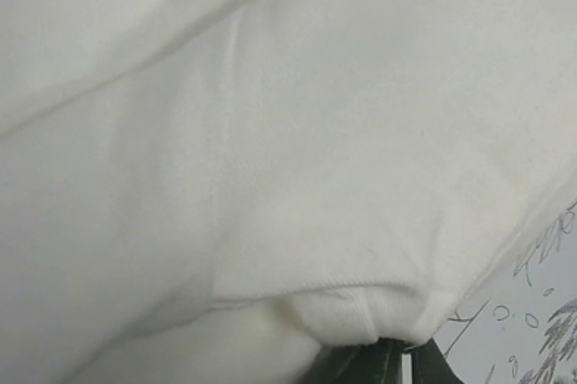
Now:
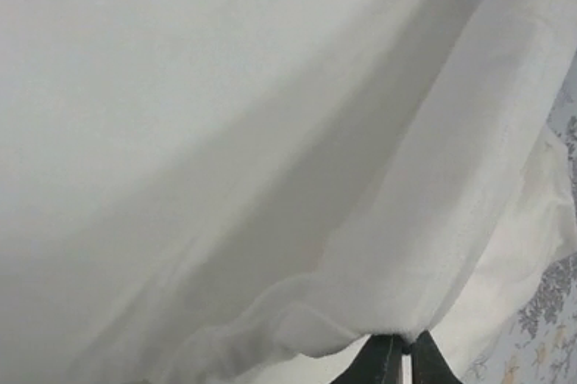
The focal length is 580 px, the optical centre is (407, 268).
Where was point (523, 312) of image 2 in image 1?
out of view
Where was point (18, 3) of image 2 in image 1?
out of view
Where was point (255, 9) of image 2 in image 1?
out of view
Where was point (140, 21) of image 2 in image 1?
out of view
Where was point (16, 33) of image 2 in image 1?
out of view
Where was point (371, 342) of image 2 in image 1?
on the gripper
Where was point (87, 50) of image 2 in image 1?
out of view
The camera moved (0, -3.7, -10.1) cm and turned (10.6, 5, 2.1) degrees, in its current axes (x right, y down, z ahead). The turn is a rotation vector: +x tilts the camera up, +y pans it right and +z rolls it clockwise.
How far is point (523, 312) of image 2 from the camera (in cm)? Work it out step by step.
Match in image 1: out of view, so can't triangulate
Depth ~ 35.8 cm
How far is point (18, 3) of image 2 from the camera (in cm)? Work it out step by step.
Match in image 1: out of view, so can't triangulate
Depth ~ 12.5 cm
